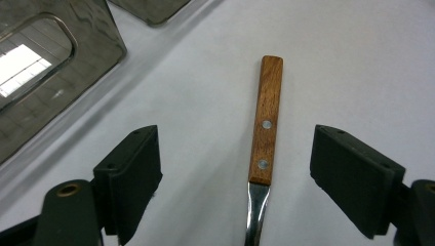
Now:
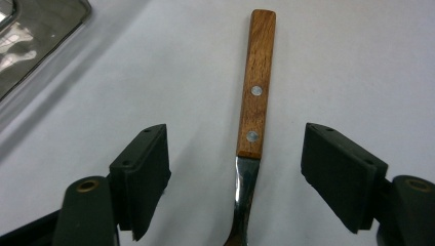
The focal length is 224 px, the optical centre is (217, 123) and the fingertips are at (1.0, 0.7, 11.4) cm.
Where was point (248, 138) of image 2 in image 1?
[259, 166]
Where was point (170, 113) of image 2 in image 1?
[189, 141]
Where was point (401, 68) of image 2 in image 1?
[396, 108]
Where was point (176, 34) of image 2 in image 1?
[197, 73]
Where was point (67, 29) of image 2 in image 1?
[105, 67]
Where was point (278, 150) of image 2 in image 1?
[286, 178]
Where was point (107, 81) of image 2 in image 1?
[135, 111]
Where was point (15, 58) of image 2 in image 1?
[63, 92]
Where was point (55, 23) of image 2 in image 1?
[98, 62]
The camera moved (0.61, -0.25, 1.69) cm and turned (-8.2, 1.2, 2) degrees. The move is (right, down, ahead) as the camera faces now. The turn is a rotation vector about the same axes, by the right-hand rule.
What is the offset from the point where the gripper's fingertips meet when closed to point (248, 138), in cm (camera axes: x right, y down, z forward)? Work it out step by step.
Match in image 1: (259, 166)
Lens distortion: small
Without the rotation = (259, 166) rotated by (8.2, -1.2, -2) degrees = (254, 132)
Disparity in x = 254 − 248 = 6 px, too small to triangulate
Estimated depth ≈ 11.6 cm
Right of the camera = (x − centre x) × depth ÷ focal length = (248 − 217) × 11.6 ÷ 224 = 1.6 cm
Down from the camera = (y − centre y) × depth ÷ focal length = (138 − 123) × 11.6 ÷ 224 = 0.8 cm
Offset = (right, down, depth) − fingertips = (1.6, 0.8, 11.6) − (1.0, 0.7, 11.4) = (0.6, 0.1, 0.2) cm
Would the fingertips close on that exact spot? yes
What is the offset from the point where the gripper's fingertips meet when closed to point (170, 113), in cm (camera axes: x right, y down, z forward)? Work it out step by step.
Match in image 1: (189, 141)
Lens distortion: small
Without the rotation = (189, 141) rotated by (8.2, -1.2, -2) degrees = (184, 110)
Disparity in x = 184 − 170 = 14 px
Pixels from centre = 184 − 217 = -33 px
Depth = (focal length × move right − pixels from centre × move ahead) ÷ disparity = (224 × 0.61 − (-33) × 1.69) ÷ 14 = (136.64 − (-55.77)) ÷ 14 = 192.41 ÷ 14 = 13.7 cm
Right of the camera = (x − centre x) × depth ÷ focal length = (170 − 217) × 13.7 ÷ 224 = -2.9 cm
Down from the camera = (y − centre y) × depth ÷ focal length = (113 − 123) × 13.7 ÷ 224 = -0.6 cm
Offset = (right, down, depth) − fingertips = (-2.9, -0.6, 13.7) − (1.0, 0.7, 11.4) = (-3.9, -1.3, 2.3) cm
Would the fingertips close on that exact spot? no
